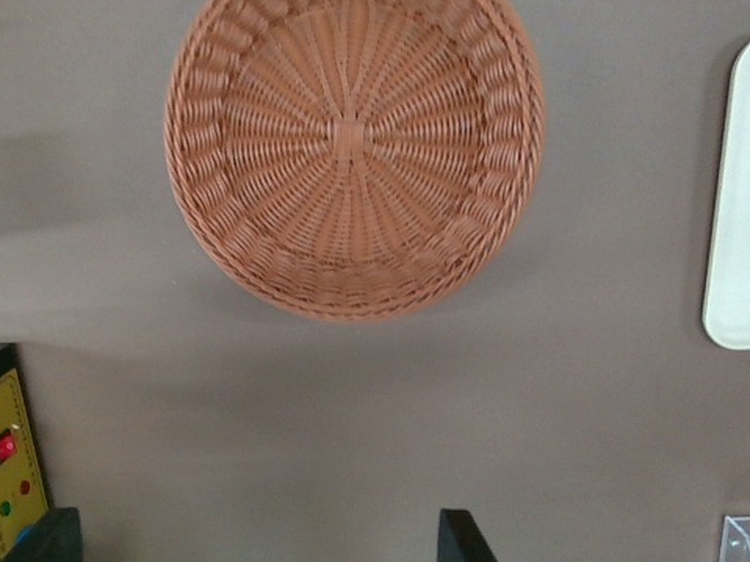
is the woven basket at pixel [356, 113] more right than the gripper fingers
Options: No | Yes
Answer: Yes
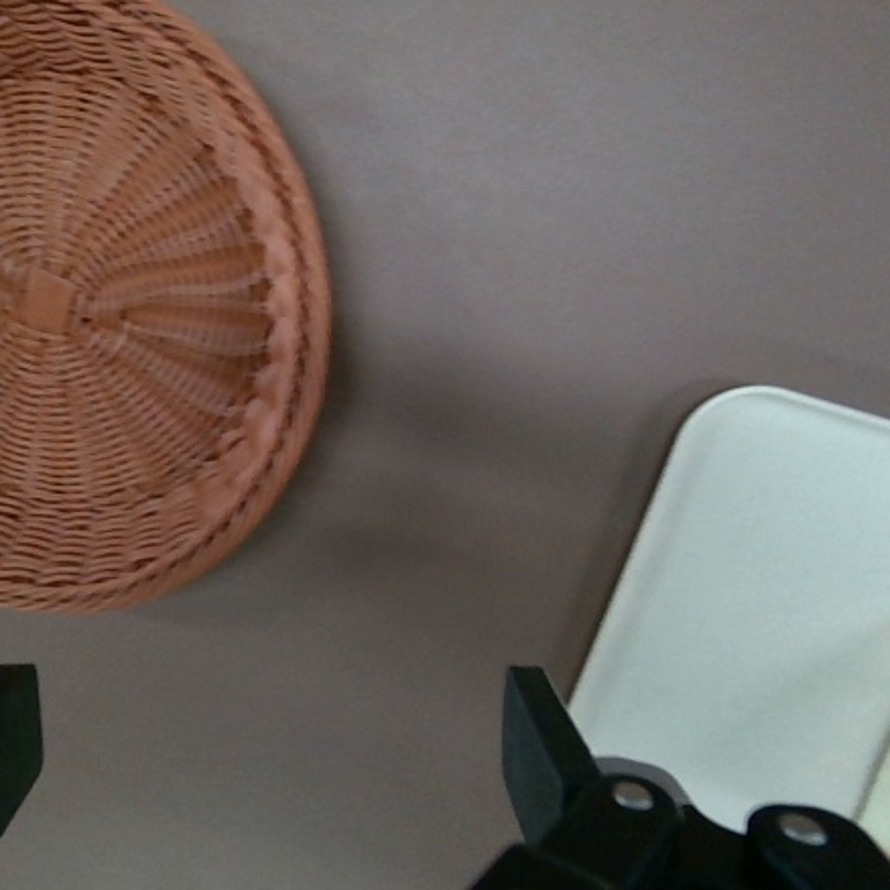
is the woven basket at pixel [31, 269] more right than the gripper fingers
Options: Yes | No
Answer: No
